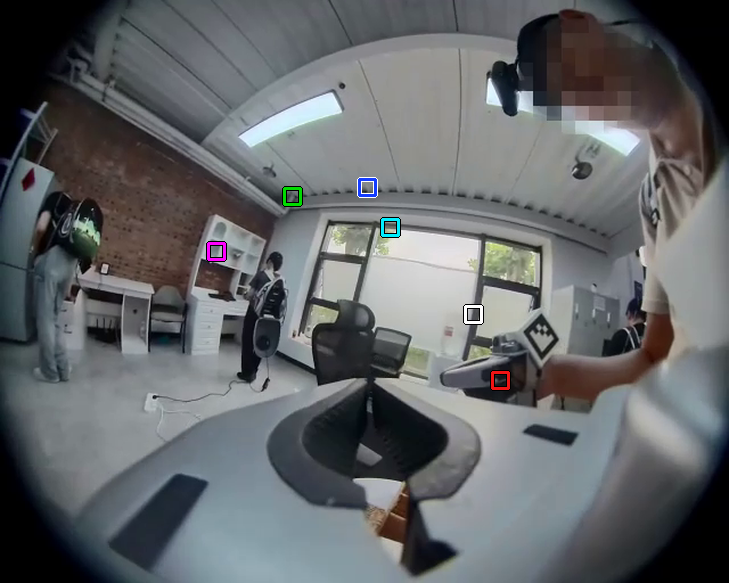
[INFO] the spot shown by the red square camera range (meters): 0.19
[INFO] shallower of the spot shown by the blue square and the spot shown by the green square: spot shown by the blue square
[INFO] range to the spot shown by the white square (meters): 2.05
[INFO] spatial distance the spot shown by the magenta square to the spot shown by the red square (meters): 3.01
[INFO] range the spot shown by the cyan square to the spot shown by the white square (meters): 1.80
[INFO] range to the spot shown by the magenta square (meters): 1.97
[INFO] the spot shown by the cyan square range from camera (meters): 2.64
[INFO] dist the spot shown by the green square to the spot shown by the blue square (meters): 1.51
